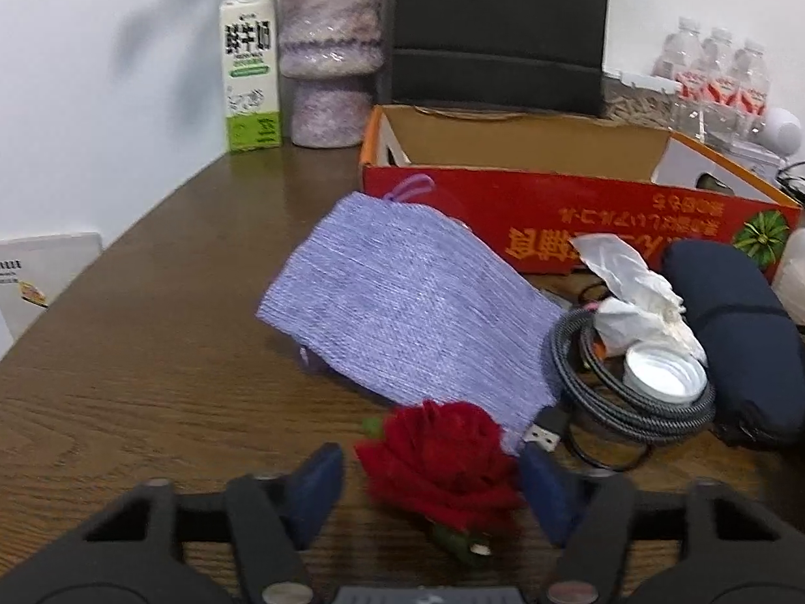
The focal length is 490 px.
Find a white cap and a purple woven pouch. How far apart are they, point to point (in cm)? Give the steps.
White cap: pixel (663, 369), depth ≈ 21.3 cm
Purple woven pouch: pixel (409, 314), depth ≈ 21.7 cm
Offset across the image ≈ 12.3 cm
Depth offset = 21.7 - 21.3 = 0.4 cm
Total distance = sqrt(offset across the image^2 + depth offset^2) = sqrt(12.3^2 + 0.4^2) = 12.3 cm
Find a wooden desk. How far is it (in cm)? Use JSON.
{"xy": [128, 366], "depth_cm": 22.8}
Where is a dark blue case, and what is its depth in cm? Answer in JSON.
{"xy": [742, 333], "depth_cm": 20.9}
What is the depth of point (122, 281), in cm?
30.2
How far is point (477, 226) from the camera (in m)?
0.289
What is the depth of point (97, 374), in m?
0.221
